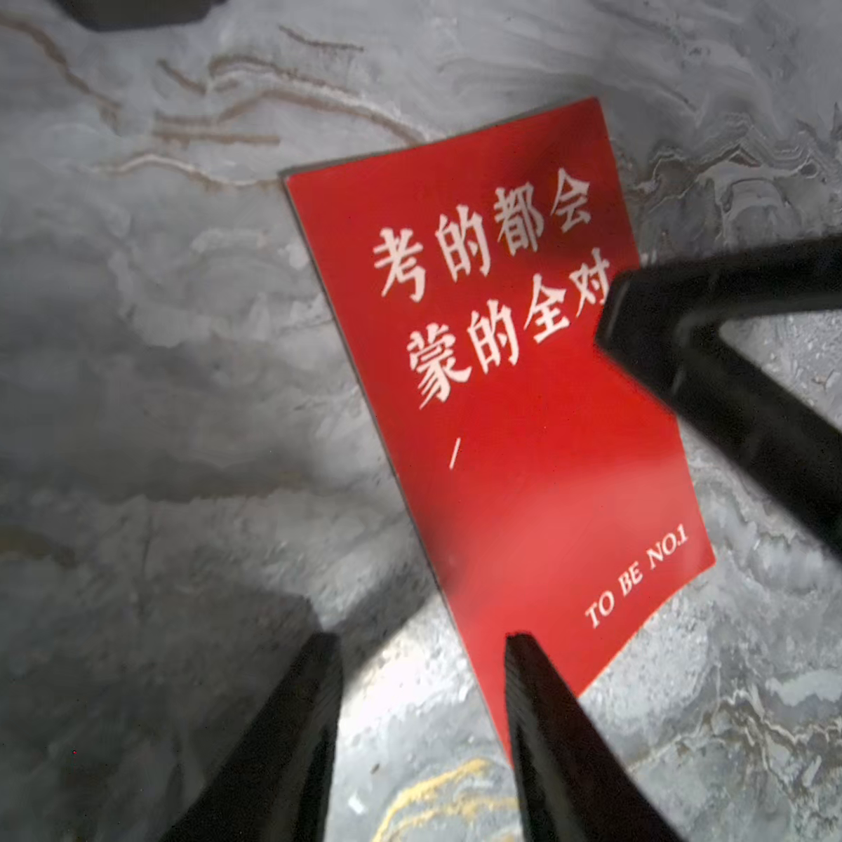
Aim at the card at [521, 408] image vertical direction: up
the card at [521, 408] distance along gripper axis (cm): 5
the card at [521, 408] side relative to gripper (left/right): right
